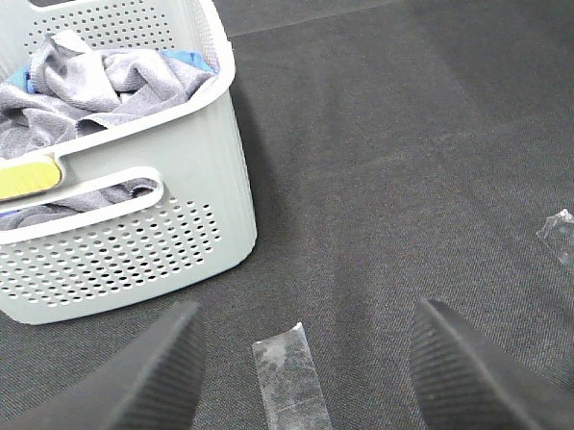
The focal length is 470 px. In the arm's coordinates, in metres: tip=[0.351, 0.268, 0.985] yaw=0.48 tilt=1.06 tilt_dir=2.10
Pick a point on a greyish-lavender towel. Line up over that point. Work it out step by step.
Greyish-lavender towel: at (97, 87)
Going straight down, the gripper lands: below the picture
Offset right in the picture: about -0.218 m
Offset up in the picture: about 0.349 m
Picture right, in the arm's axes = (cos(yaw), sin(yaw)) = (cos(0.48), sin(0.48)) = (0.887, 0.462)
Picture up, in the arm's axes = (-sin(yaw), cos(yaw)) = (-0.462, 0.887)
Move = offset right * picture right + offset up * picture up = -0.218 * (0.887, 0.462) + 0.349 * (-0.462, 0.887) = (-0.355, 0.209) m
Target = tip + move = (0.351, 0.268) + (-0.355, 0.209) = (-0.004, 0.477) m
Length of the move = sqrt((-0.355)^2 + 0.209^2) = 0.412 m
Lined up before the move (within 0.02 m)? 0.412 >= 0.02, so no
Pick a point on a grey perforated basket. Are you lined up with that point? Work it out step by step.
Grey perforated basket: at (145, 241)
Going straight down, the gripper lands: below the picture
Offset right in the picture: about -0.132 m
Offset up in the picture: about 0.161 m
Picture right, in the arm's axes = (cos(yaw), sin(yaw)) = (cos(0.48), sin(0.48)) = (0.887, 0.462)
Picture up, in the arm's axes = (-sin(yaw), cos(yaw)) = (-0.462, 0.887)
Move = offset right * picture right + offset up * picture up = -0.132 * (0.887, 0.462) + 0.161 * (-0.462, 0.887) = (-0.191, 0.082) m
Target = tip + move = (0.351, 0.268) + (-0.191, 0.082) = (0.160, 0.350) m
Length of the move = sqrt((-0.191)^2 + 0.082^2) = 0.208 m
Lined up (within 0.02 m)? 0.208 >= 0.02, so no
